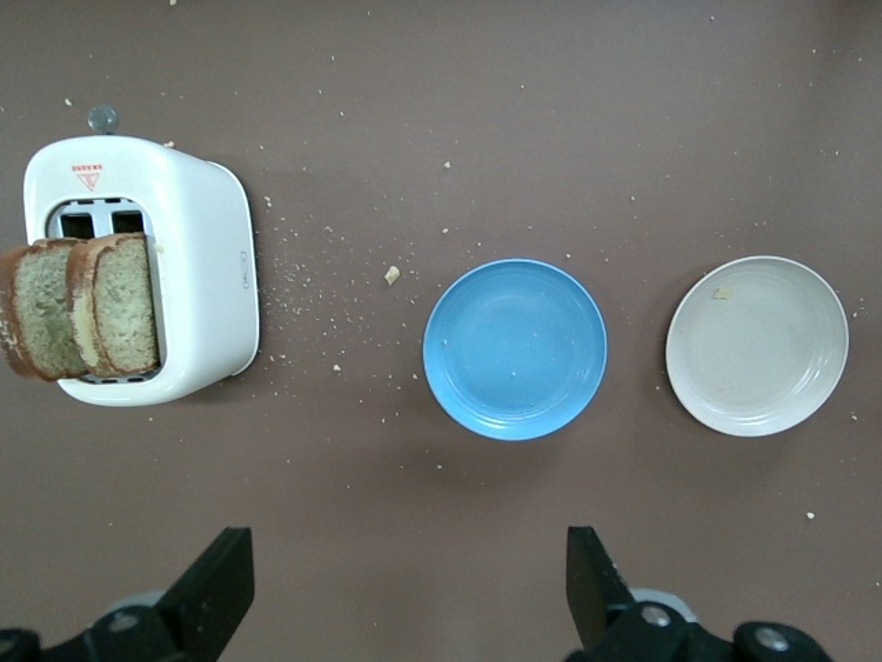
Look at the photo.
**Question:** Please report the offset of the toaster from the fingertips as a signed x, y, z triple in centimeters along the camera axes x right, y down, z forward.
**Answer:** -27.1, -18.2, 25.4

